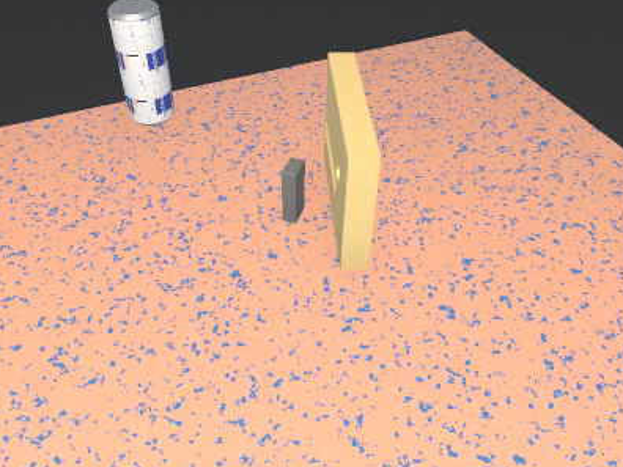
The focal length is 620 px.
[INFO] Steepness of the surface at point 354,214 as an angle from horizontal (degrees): 90 degrees
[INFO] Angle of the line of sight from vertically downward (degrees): 46 degrees
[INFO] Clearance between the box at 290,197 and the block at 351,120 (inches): 1.1in
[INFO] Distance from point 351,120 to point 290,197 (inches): 4.1in
